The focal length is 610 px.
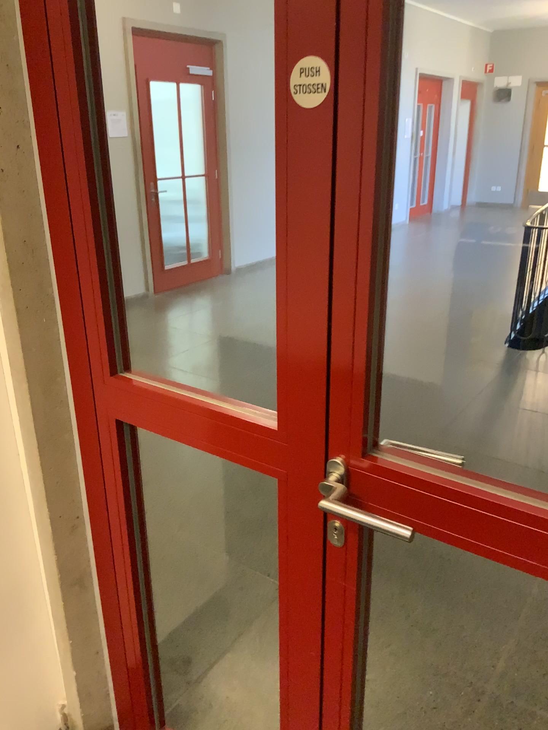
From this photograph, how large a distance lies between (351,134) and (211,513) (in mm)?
1658

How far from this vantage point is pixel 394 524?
0.83 m

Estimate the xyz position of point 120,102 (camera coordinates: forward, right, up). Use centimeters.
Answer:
(146, -37, 61)

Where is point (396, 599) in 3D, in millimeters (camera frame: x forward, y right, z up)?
(2145, 437, -854)

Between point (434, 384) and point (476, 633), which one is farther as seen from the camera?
point (434, 384)

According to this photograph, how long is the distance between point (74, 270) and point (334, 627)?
803 millimetres

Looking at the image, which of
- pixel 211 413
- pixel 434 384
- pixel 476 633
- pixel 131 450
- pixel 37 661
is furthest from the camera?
pixel 434 384

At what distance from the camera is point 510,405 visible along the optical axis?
3619 millimetres

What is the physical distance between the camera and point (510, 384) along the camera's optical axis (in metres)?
3.90

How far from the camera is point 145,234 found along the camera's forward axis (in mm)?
1596

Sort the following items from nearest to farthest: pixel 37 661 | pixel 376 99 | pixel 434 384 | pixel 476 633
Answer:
pixel 376 99, pixel 37 661, pixel 476 633, pixel 434 384

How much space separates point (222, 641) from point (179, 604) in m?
0.19

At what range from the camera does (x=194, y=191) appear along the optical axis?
170 centimetres

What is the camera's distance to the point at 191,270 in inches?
69.7

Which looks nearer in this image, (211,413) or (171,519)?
(211,413)

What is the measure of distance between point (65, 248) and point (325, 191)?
0.59 metres

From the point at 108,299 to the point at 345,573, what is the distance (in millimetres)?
661

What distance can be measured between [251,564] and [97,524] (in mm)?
1090

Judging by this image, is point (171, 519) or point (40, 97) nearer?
point (40, 97)

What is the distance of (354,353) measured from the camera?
0.84 m

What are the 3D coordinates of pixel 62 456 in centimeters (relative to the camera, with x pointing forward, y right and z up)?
(134, -46, -22)

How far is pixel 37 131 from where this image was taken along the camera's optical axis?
3.63 feet

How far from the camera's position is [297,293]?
2.85 feet
